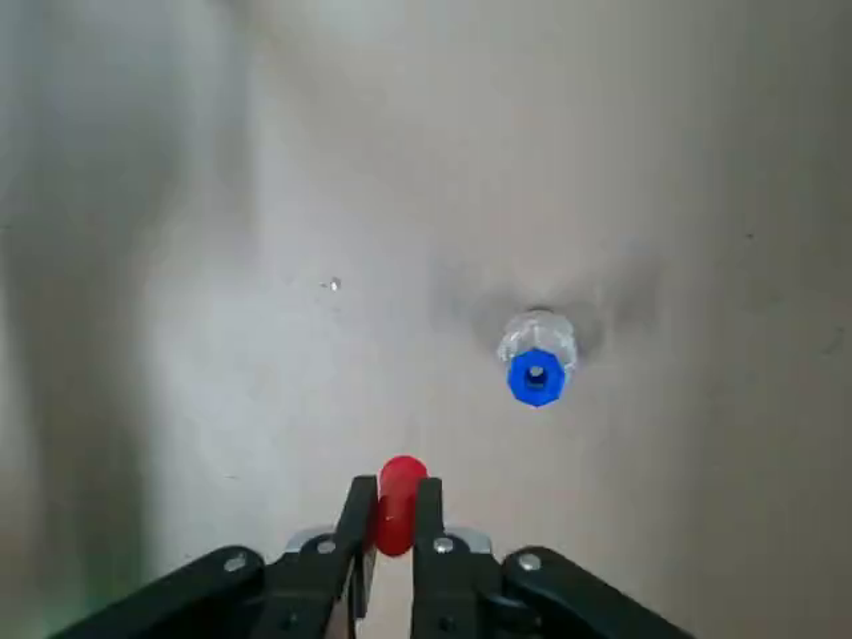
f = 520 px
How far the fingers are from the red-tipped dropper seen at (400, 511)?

0.015 metres

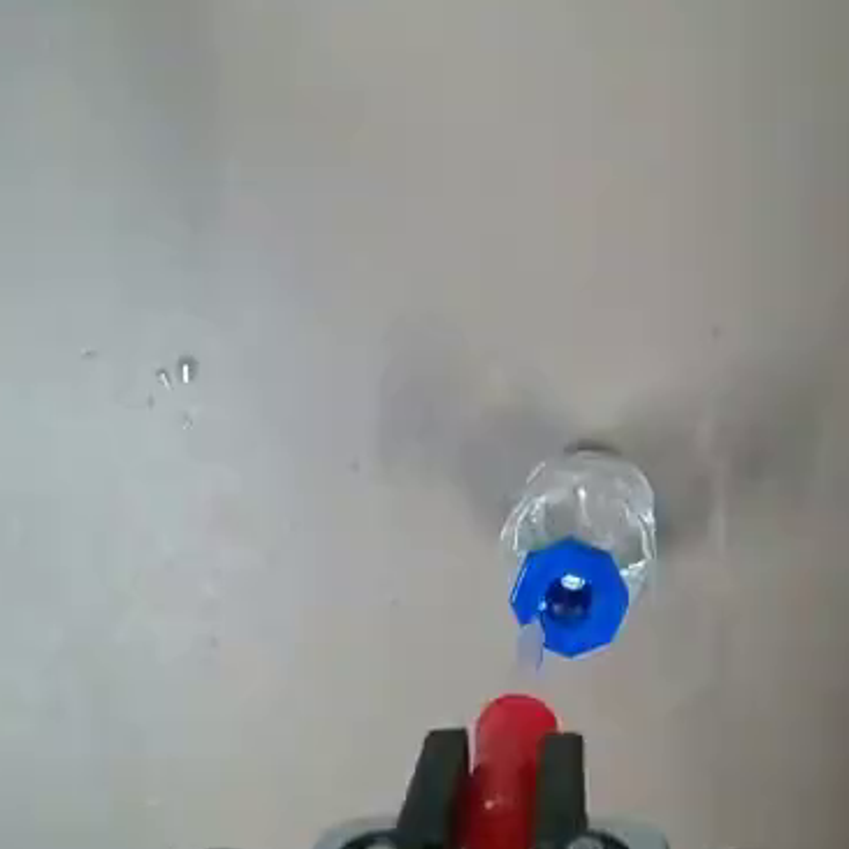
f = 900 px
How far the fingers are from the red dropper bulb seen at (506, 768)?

0.013 metres

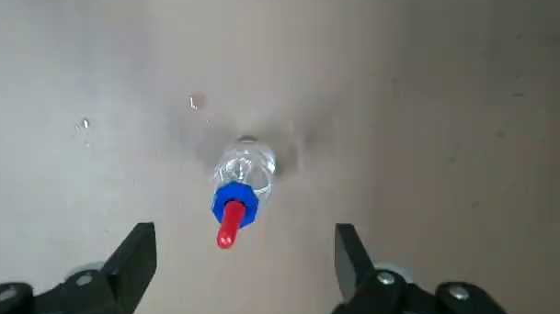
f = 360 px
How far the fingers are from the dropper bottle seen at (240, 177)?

0.133 metres

